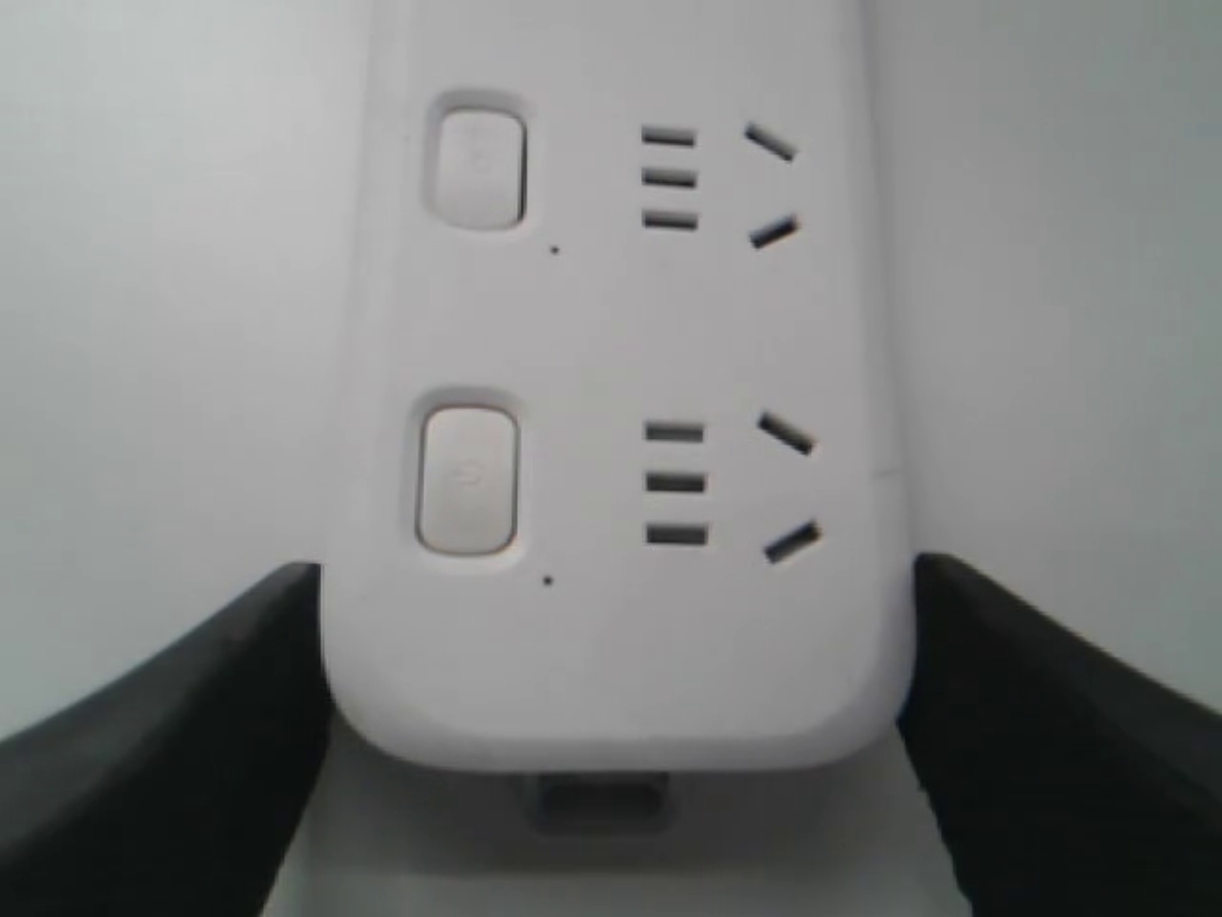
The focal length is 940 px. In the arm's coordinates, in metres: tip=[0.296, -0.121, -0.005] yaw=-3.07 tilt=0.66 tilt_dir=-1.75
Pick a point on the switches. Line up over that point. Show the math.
Switches: at (470, 478)
Spot straight below the gripper: (620, 666)
Gap right in the image: about -0.021 m
Gap up in the image: about 0.020 m
Image right, in the arm's axes = (cos(yaw), sin(yaw)) = (cos(-3.07), sin(-3.07)) = (-0.997, -0.072)
Image up, in the arm's axes = (-sin(yaw), cos(yaw)) = (0.072, -0.997)
Move = gap right * image right + gap up * image up = -0.021 * (-0.997, -0.072) + 0.020 * (0.072, -0.997) = (0.022, -0.018) m
Goal = tip + move = (0.296, -0.121) + (0.022, -0.018) = (0.318, -0.139) m
Distance to move = sqrt(0.022^2 + (-0.018)^2) = 0.028 m
Lined up before moving (within 0.02 m)? 0.028 >= 0.02, so no
